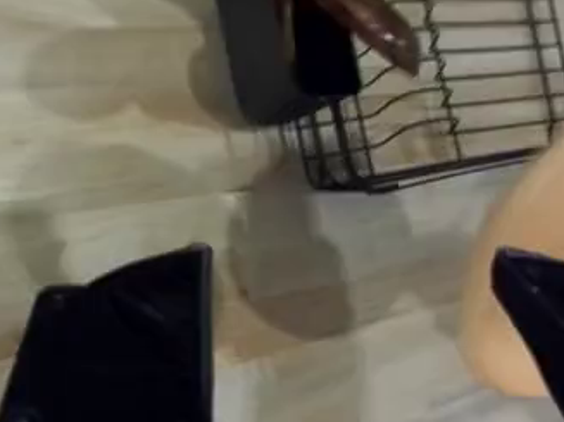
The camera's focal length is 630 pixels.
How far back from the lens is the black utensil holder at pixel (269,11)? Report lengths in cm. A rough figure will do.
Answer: 41 centimetres.
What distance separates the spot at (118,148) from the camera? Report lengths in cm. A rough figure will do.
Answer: 47 centimetres.
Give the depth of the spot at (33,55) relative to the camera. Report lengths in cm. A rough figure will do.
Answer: 45 centimetres.
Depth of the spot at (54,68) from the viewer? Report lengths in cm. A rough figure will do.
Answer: 46 centimetres.
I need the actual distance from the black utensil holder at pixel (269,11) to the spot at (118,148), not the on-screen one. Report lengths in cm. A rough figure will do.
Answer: 16 centimetres.
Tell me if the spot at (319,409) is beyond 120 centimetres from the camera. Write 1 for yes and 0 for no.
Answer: 0
